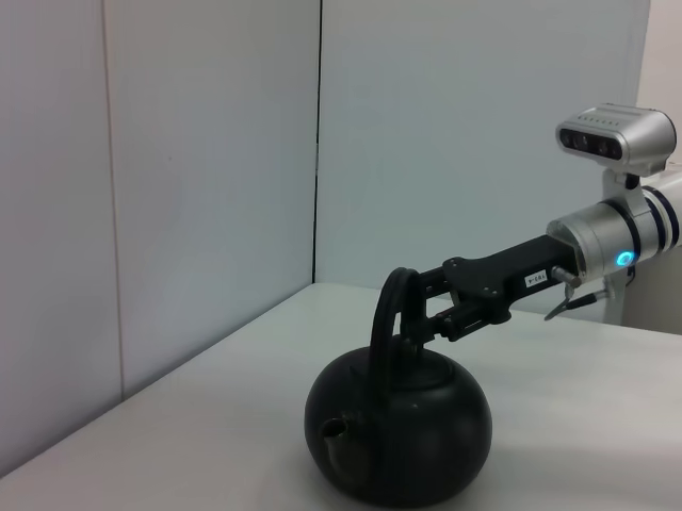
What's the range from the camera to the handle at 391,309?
0.426 metres.

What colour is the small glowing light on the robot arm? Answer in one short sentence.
The glowing light is blue.

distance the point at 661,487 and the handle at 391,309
0.247 metres.

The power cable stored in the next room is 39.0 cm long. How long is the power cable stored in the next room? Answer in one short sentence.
The power cable is 39.0 cm long.

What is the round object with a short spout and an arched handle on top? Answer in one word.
Teapot

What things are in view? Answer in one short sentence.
A black teapot, a robot arm with a gripper and a camera, a white table and pale wall panels are in view.

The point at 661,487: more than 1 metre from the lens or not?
No.

